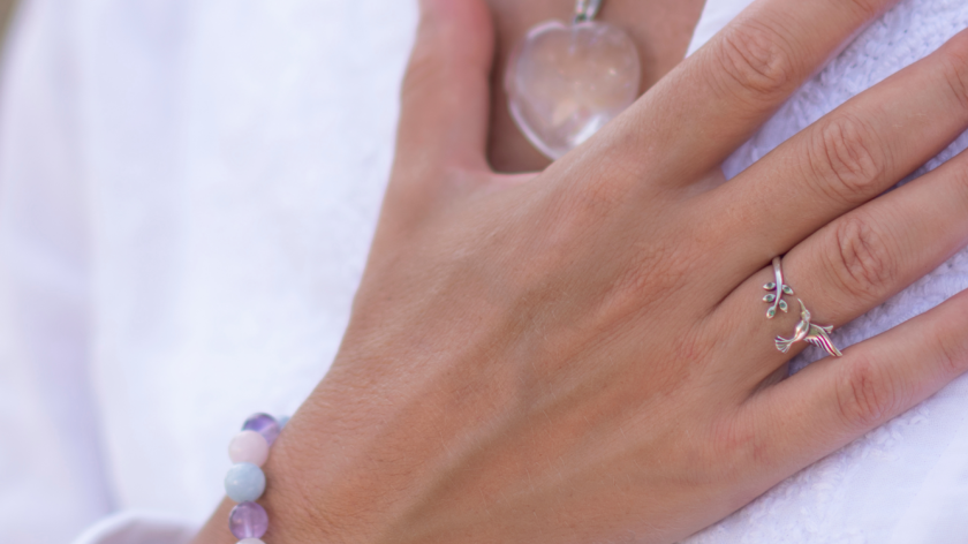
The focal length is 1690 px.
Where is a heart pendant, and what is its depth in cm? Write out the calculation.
Pixel: (571, 81)
Opposite edges: (519, 128), (626, 31)
Apparent size = sqrt((626 - 519)**2 + (128 - 31)**2) = 144 px
Physical size ~ 3.1 cm
Depth = focal length * physical size / apparent size = 1690 * 3.1 / 144 = 36.4 cm
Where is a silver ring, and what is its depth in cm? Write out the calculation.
Pixel: (804, 316)
Opposite edges: (772, 259), (837, 357)
Apparent size = sqrt((837 - 772)**2 + (357 - 259)**2) = 118 px
Physical size ~ 2.1 cm
Depth = focal length * physical size / apparent size = 1690 * 2.1 / 118 = 30.1 cm
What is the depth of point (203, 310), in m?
0.42
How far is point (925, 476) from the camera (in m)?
0.29
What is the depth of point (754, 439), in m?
0.30
